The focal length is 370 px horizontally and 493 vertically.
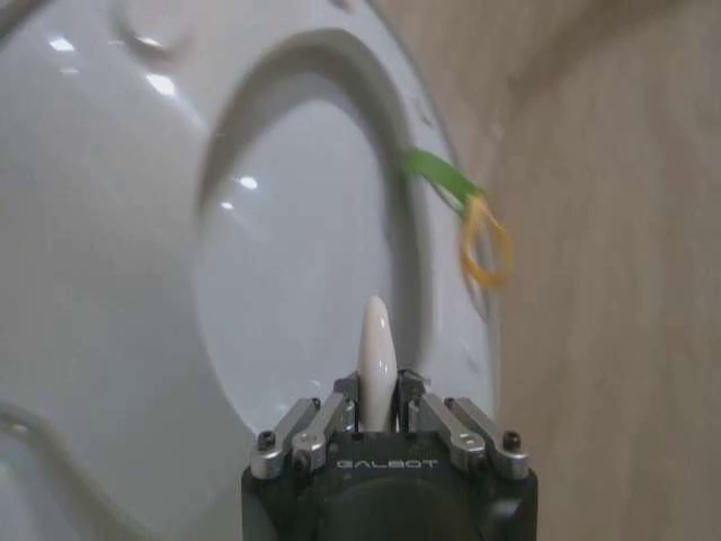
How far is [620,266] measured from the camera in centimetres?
62.8

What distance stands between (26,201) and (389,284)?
0.916ft

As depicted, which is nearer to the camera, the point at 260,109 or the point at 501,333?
the point at 260,109

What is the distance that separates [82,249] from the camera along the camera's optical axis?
0.174m

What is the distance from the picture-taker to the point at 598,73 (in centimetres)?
82.9

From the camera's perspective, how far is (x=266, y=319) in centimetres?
29.8

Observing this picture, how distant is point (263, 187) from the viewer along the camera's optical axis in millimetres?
317

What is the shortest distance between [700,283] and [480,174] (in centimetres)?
53.5

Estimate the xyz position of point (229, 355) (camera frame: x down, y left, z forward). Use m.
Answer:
(0.045, 0.101, 0.271)

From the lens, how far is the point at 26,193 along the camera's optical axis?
0.537 ft

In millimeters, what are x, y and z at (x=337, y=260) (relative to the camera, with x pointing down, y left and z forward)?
(-10, 26, 354)

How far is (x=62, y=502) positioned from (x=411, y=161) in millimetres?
340

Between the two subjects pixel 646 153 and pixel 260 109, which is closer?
pixel 260 109

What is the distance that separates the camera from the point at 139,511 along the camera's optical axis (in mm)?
192

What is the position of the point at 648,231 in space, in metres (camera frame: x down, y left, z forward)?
(-0.054, -0.487, 0.620)

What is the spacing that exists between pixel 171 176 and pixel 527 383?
2.094ft

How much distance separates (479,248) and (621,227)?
44.2cm

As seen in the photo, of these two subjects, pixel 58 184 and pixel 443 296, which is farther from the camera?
pixel 443 296

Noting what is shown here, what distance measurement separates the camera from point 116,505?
18.8 cm

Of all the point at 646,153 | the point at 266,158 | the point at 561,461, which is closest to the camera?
the point at 266,158

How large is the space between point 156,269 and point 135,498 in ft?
0.298

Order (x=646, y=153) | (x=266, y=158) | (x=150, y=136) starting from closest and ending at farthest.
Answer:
(x=150, y=136) → (x=266, y=158) → (x=646, y=153)

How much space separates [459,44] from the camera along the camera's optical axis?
0.951 metres
